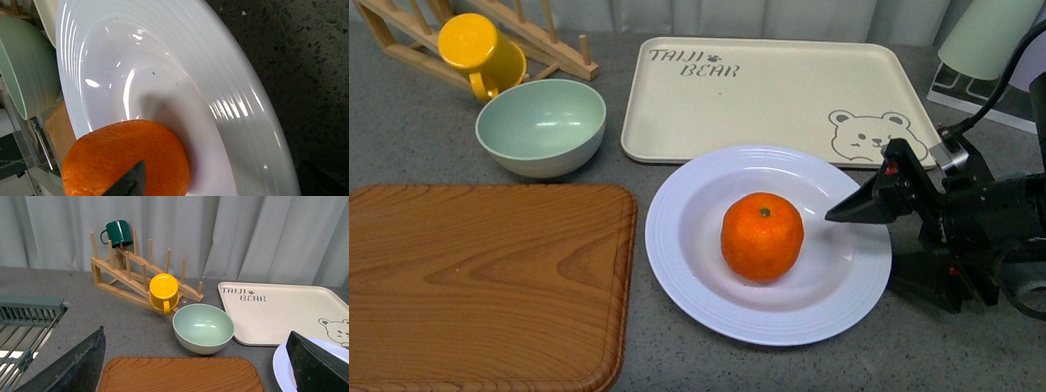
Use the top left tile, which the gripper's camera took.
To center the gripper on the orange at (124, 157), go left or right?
left
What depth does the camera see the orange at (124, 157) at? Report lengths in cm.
12.5 cm
